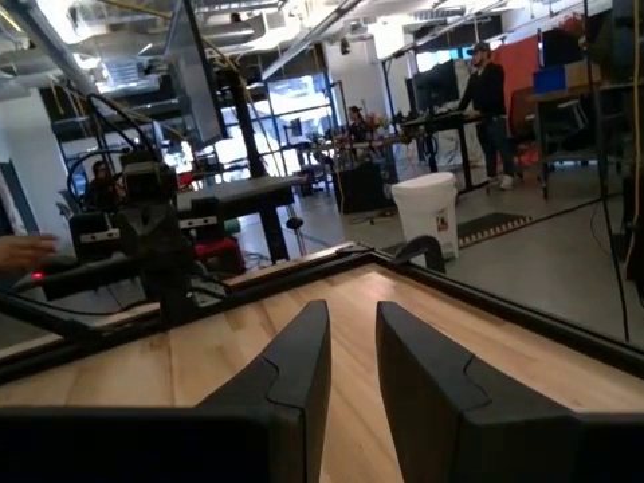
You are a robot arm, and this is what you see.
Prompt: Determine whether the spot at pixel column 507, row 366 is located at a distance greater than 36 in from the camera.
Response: No

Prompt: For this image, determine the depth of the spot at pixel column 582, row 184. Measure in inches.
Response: 174.5 in

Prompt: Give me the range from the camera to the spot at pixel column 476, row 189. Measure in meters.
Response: 5.151 m

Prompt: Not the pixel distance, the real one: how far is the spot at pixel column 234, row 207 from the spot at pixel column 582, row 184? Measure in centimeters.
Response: 438.3 cm

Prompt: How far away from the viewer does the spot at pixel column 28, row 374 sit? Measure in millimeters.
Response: 657 mm

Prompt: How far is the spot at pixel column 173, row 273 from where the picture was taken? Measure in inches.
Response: 28.0 in

